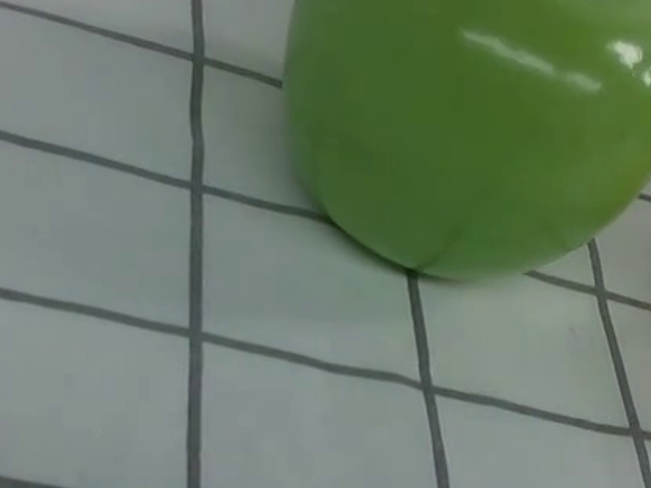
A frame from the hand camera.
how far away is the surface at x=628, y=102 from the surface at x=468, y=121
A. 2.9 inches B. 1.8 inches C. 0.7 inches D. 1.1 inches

D. 1.1 inches

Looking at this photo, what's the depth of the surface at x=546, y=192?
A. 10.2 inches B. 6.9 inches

A. 10.2 inches

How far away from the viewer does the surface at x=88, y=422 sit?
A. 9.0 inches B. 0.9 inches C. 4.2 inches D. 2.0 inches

A. 9.0 inches

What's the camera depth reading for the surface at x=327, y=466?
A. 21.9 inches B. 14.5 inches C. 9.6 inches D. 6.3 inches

C. 9.6 inches

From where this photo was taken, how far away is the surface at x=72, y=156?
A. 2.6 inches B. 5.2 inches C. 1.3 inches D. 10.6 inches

D. 10.6 inches

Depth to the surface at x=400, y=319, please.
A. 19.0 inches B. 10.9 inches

B. 10.9 inches

